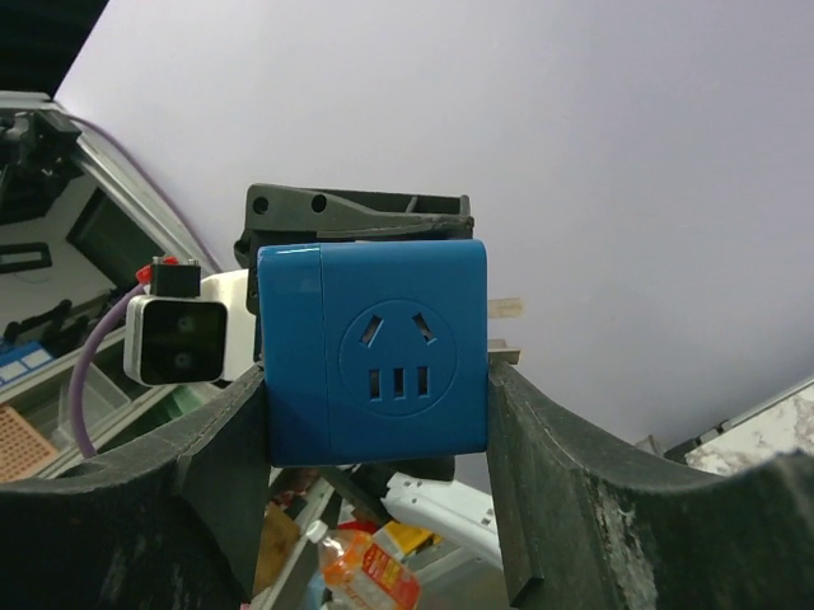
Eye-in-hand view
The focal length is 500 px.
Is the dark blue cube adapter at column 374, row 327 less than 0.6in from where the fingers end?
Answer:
No.
